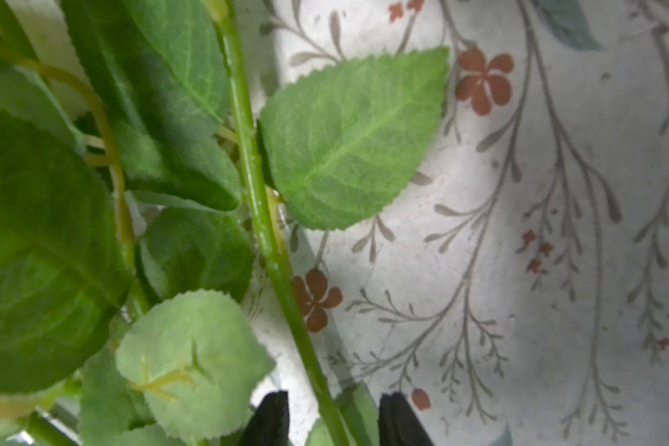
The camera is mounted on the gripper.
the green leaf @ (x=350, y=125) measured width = 4.0cm.
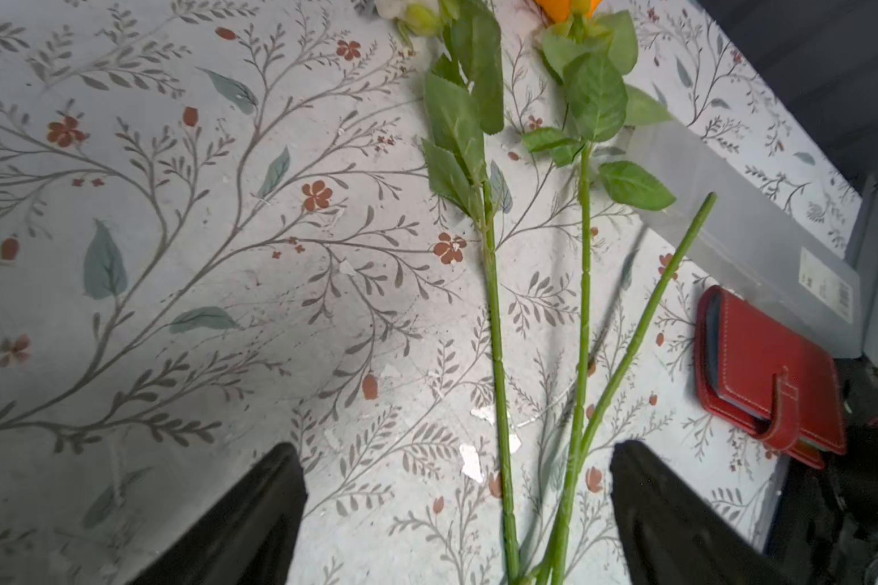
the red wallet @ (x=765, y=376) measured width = 11.0cm.
